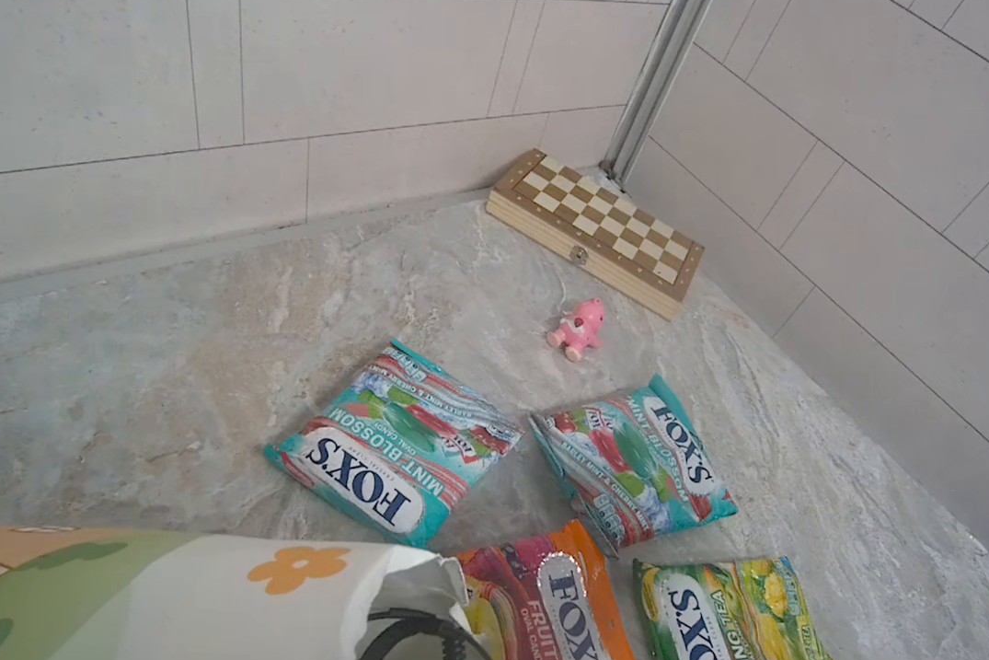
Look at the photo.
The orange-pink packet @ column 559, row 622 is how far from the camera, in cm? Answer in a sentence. From the lens, the orange-pink packet @ column 559, row 622 is about 43.5cm away.
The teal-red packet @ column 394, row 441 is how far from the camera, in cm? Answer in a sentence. From the lens, the teal-red packet @ column 394, row 441 is about 45.8cm away.
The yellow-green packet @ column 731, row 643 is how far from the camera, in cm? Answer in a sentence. From the lens, the yellow-green packet @ column 731, row 643 is about 44.6cm away.
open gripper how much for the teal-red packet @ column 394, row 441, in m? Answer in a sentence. The estimated width of the teal-red packet @ column 394, row 441 is 0.119m.
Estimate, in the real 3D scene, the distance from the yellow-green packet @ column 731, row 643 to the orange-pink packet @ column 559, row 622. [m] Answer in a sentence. The direct distance between the yellow-green packet @ column 731, row 643 and the orange-pink packet @ column 559, row 622 works out to 0.128m.
